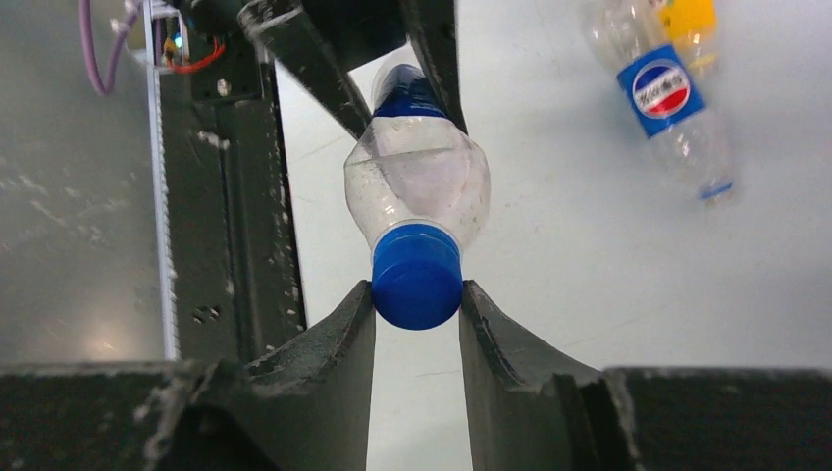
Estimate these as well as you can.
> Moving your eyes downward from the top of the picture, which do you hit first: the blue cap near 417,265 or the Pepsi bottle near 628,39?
the Pepsi bottle
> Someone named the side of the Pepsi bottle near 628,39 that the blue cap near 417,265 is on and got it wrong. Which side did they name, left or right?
right
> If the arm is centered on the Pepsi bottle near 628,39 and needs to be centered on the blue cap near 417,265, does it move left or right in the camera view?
left
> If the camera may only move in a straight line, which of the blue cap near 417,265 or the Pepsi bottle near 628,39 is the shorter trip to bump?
the blue cap
